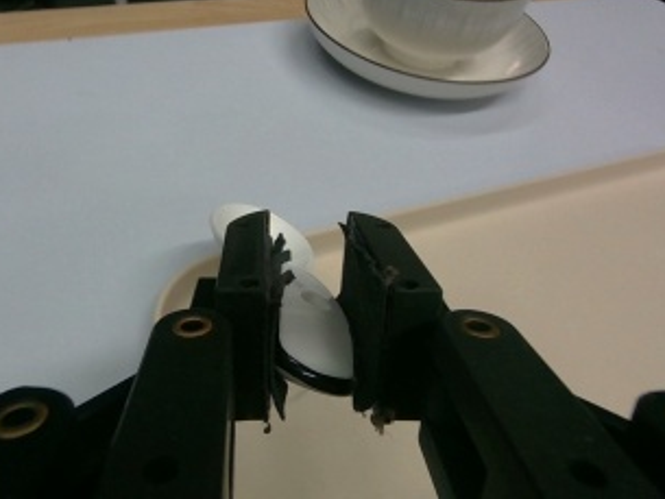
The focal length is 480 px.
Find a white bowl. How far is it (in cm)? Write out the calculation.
Pixel: (439, 16)
Endpoints: (369, 21), (520, 21)
Apparent size = 520 - 369 = 151 px
Real size: about 9.6 cm
Depth = focal length * real size / apparent size = 480 * 9.6 / 151 = 30.5 cm
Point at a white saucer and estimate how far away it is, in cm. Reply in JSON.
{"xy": [496, 77], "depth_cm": 33.1}
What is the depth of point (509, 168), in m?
0.29
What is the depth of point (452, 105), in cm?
33.5
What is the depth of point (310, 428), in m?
0.17
